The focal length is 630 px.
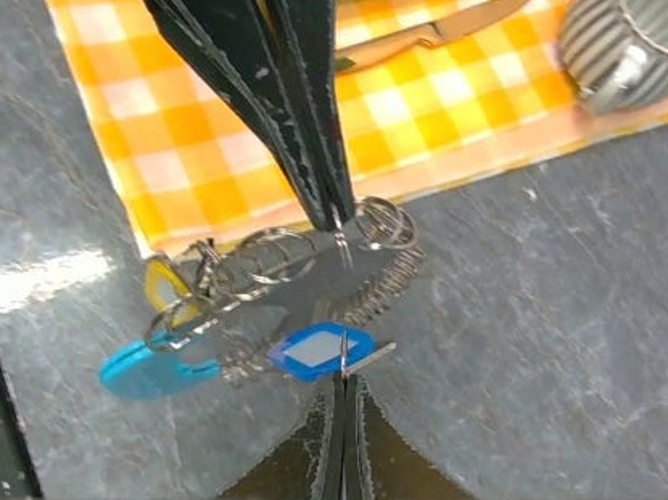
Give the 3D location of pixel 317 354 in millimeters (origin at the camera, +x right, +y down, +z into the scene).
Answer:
(-4, 26, 154)

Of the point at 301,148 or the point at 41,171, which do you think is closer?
the point at 301,148

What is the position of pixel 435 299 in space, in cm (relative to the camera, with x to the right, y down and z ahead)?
(6.5, 3.2, 40.2)

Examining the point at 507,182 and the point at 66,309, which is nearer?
the point at 66,309

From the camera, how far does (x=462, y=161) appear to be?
1.419ft

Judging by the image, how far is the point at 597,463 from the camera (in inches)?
15.62

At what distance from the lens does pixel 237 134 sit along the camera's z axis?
396 mm

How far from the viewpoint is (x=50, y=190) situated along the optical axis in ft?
1.188

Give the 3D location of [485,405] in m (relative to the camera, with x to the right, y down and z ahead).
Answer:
(0.096, 0.099, 0.389)

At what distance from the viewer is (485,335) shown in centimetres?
40.4

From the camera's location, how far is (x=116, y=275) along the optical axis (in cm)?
35.7

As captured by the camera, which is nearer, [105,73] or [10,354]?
[10,354]

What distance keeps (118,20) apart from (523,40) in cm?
28.5

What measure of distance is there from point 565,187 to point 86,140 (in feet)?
1.057

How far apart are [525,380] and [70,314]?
279 mm

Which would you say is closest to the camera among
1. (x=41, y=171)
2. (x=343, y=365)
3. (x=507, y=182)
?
(x=343, y=365)

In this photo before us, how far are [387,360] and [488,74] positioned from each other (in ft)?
0.731

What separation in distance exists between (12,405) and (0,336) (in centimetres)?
3.7

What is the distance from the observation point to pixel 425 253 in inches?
16.15

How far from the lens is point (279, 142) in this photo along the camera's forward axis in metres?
0.157

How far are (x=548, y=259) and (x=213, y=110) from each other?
0.798 ft

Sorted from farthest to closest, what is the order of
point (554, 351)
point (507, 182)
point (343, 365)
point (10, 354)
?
point (507, 182) → point (554, 351) → point (10, 354) → point (343, 365)

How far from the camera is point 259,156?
0.396 m
